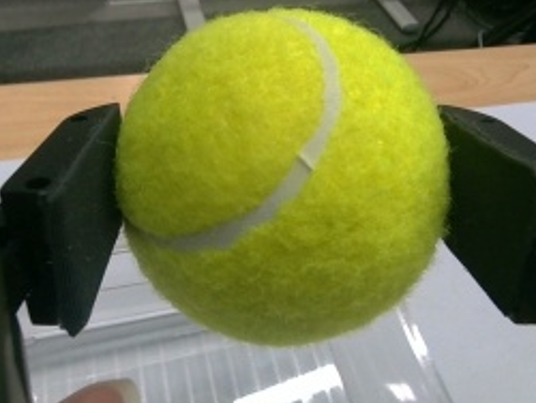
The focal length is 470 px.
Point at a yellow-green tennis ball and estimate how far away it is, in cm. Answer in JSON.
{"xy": [281, 159], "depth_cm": 7.8}
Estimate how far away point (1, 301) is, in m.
0.060
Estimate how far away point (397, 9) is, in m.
1.761
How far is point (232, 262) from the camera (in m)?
0.082
